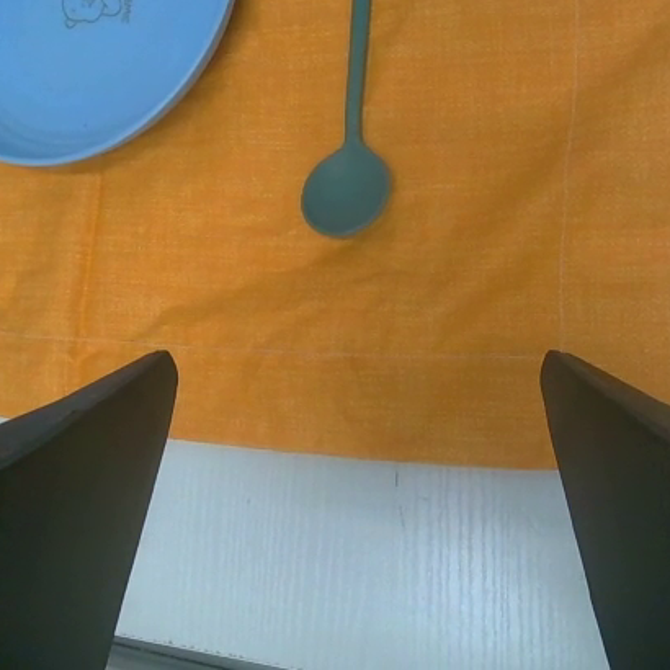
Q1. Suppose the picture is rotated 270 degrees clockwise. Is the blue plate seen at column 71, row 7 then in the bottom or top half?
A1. bottom

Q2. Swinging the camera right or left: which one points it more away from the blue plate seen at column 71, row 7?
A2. right

